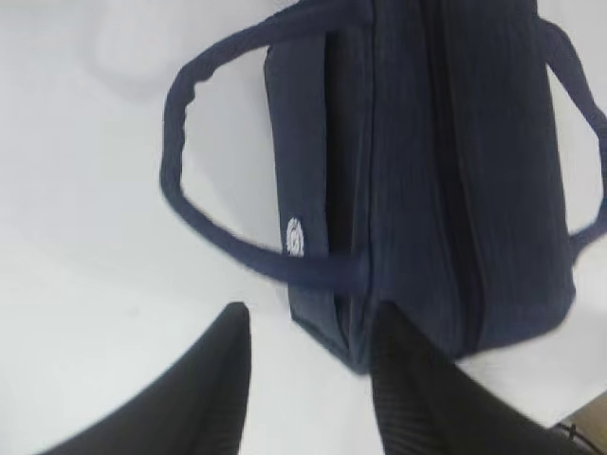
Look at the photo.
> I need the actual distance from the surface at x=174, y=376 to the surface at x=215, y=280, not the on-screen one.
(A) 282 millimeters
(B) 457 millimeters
A
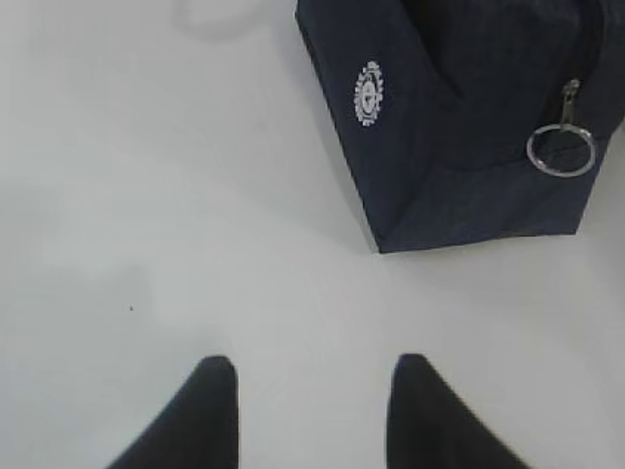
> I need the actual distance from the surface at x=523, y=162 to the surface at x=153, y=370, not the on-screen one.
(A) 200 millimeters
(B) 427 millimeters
A
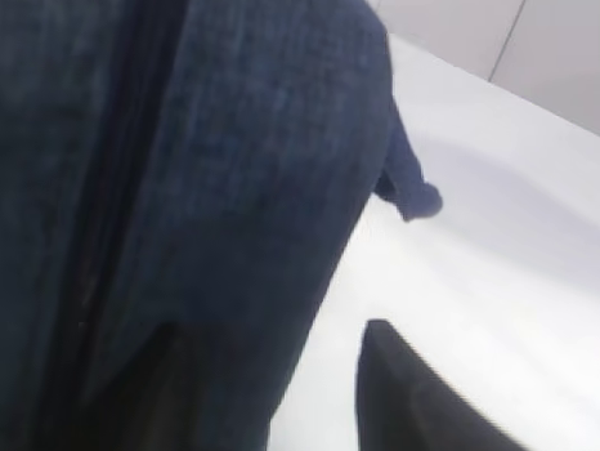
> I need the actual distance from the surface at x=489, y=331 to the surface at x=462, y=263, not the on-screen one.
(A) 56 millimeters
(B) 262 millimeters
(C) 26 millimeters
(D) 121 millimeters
A
